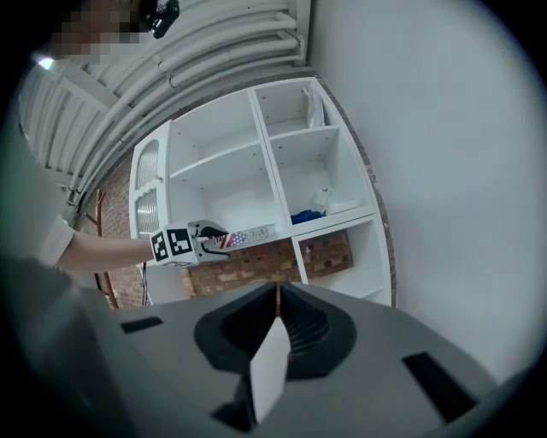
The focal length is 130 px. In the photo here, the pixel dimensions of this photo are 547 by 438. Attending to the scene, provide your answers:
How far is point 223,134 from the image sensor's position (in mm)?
641

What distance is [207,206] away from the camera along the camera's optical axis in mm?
637

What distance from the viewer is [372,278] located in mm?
400

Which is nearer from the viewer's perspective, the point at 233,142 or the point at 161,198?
the point at 161,198

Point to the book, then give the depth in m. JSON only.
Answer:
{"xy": [248, 234], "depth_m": 0.369}

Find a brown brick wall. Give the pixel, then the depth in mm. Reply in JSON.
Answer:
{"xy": [256, 261], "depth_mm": 679}

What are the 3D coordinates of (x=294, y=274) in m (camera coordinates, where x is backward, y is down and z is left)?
(-0.661, 0.300, -0.091)

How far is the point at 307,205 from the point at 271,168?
0.286m

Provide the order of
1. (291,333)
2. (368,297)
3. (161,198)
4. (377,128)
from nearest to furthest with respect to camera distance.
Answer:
(291,333), (161,198), (368,297), (377,128)

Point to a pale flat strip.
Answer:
[269, 368]

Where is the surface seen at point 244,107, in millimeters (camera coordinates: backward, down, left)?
(-502, -539, 163)

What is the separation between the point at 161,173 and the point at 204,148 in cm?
35.9

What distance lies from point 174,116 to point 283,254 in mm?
1503

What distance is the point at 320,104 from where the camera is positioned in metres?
0.391

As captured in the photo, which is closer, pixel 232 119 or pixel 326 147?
pixel 326 147

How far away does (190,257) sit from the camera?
231 mm

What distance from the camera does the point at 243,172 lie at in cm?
56.1

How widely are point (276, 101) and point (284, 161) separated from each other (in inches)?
12.44

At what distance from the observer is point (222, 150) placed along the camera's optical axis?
653mm

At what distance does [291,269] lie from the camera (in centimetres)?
66.4
